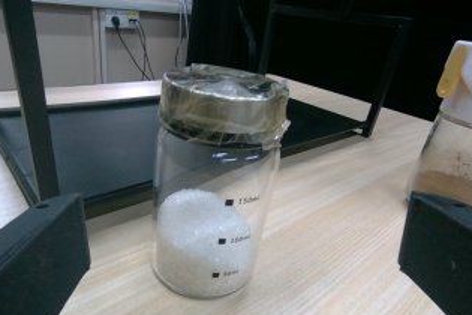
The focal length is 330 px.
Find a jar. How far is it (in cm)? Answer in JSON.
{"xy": [218, 185], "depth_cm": 15.4}
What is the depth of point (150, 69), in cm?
183.0
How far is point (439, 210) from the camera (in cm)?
8.0
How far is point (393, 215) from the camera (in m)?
0.296
